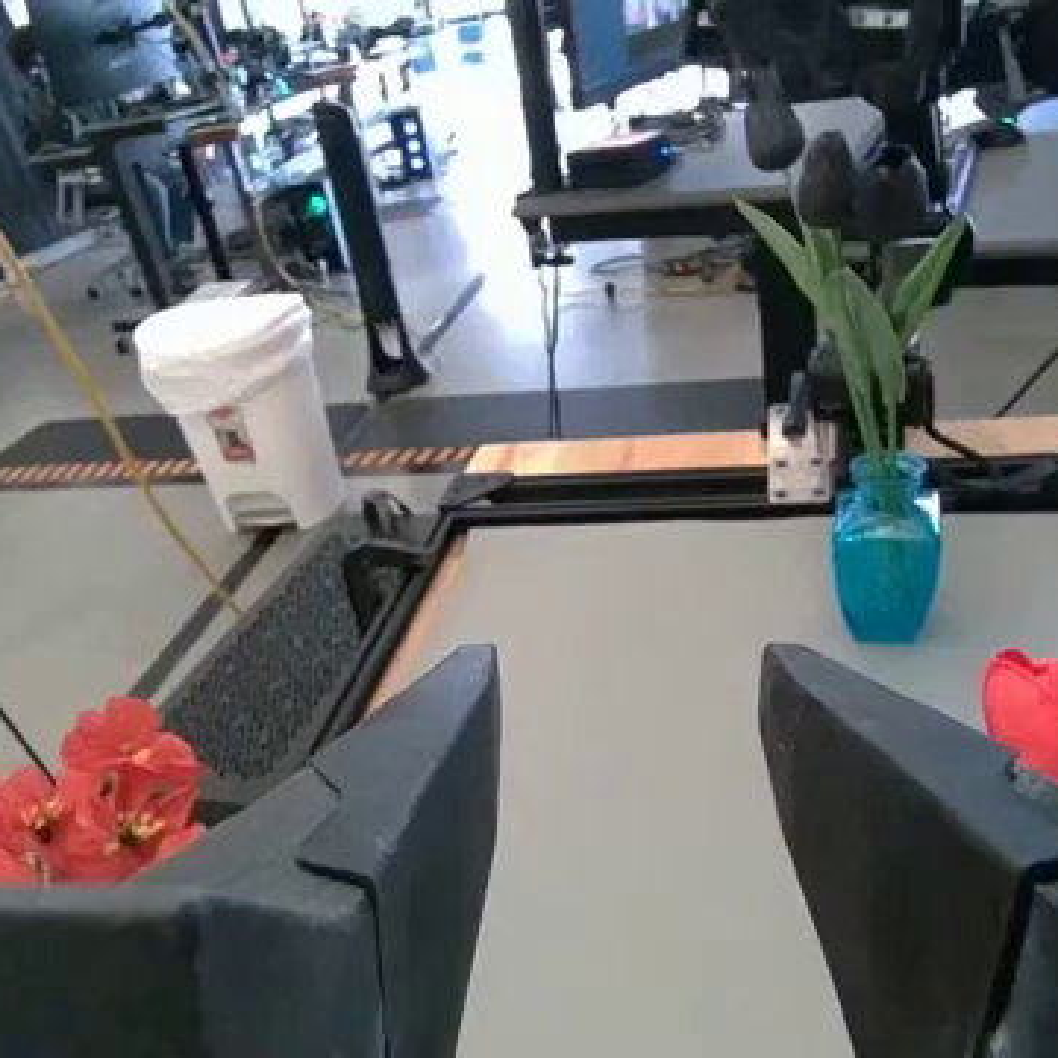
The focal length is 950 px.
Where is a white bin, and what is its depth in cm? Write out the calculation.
Position in the image: (227, 365)
Opposite edges: (217, 300), (261, 525)
Size in pixels = √((261 − 217)² + (525 − 300)²) = 229 px
Real size ≈ 61.6 cm
Depth = focal length × real size / size in pixels = 950 × 61.6 / 229 = 255.5 cm
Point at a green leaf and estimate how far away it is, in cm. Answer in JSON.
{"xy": [906, 298], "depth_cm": 58.3}
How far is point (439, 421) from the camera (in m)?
3.119
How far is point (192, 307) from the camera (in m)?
2.506
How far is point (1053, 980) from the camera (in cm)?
5.5
